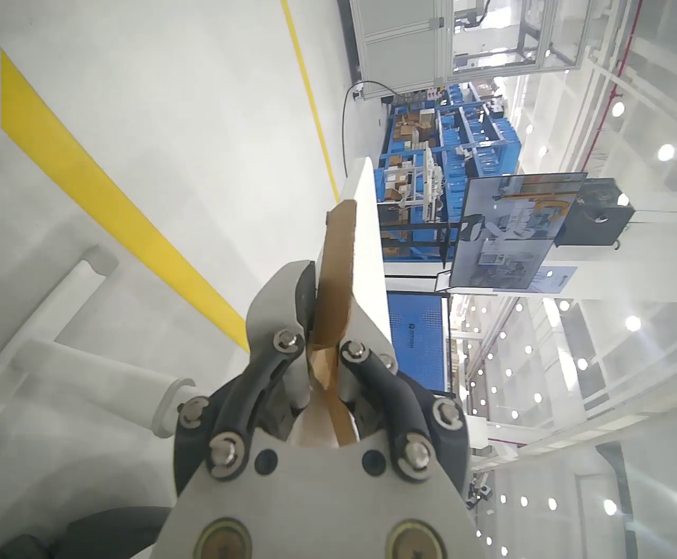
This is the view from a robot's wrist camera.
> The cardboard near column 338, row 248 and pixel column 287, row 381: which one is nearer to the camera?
pixel column 287, row 381
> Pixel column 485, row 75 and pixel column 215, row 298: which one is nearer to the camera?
pixel column 215, row 298
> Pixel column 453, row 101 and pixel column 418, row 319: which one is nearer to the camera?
pixel column 418, row 319
